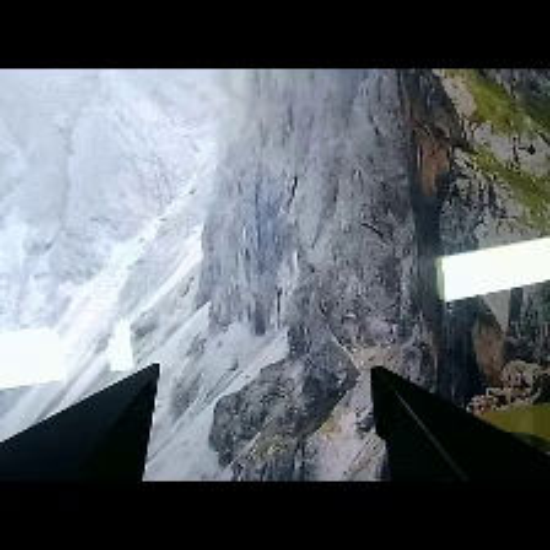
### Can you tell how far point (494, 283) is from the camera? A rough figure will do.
437 millimeters

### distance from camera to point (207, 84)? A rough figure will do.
370 millimeters

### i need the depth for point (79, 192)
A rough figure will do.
363 millimeters

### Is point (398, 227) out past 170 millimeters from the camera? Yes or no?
yes

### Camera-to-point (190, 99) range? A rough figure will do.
370 millimeters

